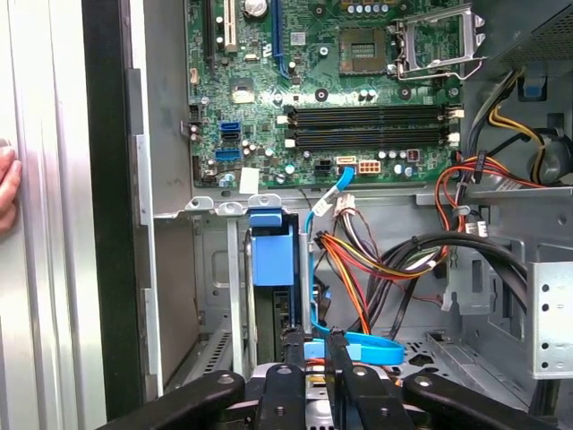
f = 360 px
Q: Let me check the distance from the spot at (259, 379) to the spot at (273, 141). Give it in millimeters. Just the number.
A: 240
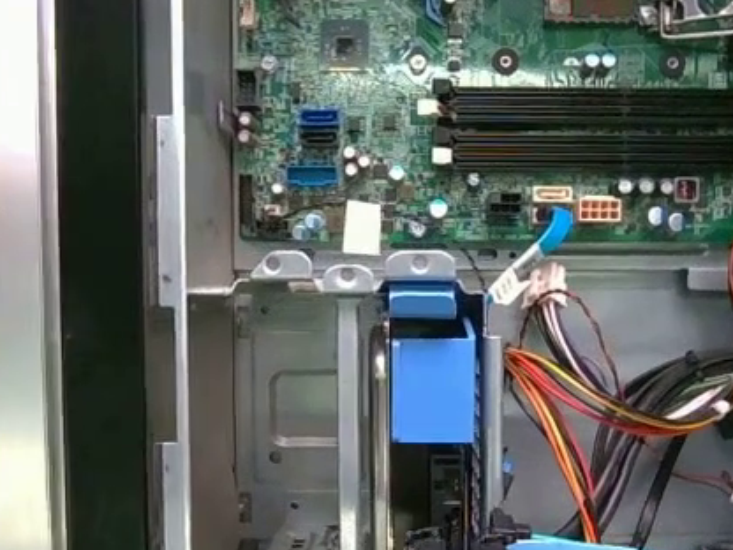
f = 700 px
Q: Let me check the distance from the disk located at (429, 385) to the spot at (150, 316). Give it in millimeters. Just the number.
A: 69
